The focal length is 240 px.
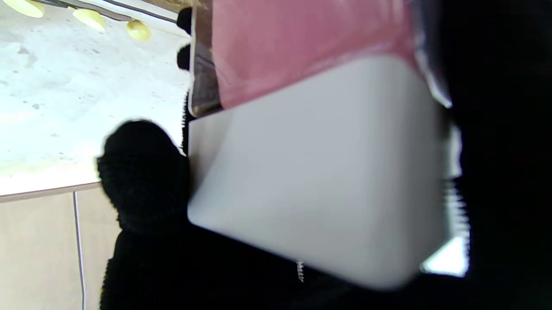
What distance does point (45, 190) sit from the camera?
30.8 centimetres

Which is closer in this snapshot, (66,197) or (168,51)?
(66,197)

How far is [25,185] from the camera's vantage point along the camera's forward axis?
295 millimetres

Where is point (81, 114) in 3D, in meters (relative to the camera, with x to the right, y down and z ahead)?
(-0.280, -0.059, 0.351)

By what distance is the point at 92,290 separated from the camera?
0.347m

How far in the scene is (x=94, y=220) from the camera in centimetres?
35.1

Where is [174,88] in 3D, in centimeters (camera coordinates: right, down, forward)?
(-18.7, -13.1, 46.8)

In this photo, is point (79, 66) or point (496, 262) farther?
point (79, 66)

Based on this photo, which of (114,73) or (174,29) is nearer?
(114,73)

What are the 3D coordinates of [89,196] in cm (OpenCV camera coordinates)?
(-26.5, 6.4, 34.7)

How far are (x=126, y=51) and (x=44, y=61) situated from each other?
12.4cm

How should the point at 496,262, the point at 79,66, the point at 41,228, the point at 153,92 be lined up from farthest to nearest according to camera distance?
1. the point at 153,92
2. the point at 79,66
3. the point at 41,228
4. the point at 496,262

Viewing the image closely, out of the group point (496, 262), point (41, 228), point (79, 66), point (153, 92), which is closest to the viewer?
point (496, 262)

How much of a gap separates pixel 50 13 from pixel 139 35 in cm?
12.9

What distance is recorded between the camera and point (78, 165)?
337 millimetres

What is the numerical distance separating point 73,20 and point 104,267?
1.321 ft

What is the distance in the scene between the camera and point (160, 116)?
0.436 m

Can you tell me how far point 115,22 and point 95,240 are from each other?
380 millimetres

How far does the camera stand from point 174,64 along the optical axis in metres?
0.482

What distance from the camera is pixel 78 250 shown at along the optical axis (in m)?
0.334

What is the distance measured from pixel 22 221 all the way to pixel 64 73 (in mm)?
214

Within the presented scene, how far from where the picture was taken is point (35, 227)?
0.981 ft

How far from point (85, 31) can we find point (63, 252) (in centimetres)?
34.9
